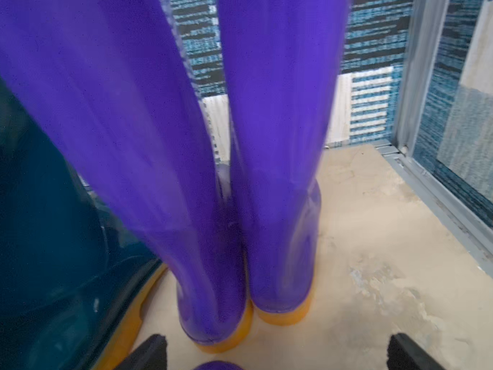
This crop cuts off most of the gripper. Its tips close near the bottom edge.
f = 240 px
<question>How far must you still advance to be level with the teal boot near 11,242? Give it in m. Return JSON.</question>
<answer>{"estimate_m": 0.059}</answer>
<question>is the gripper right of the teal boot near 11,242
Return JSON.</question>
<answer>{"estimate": true}</answer>
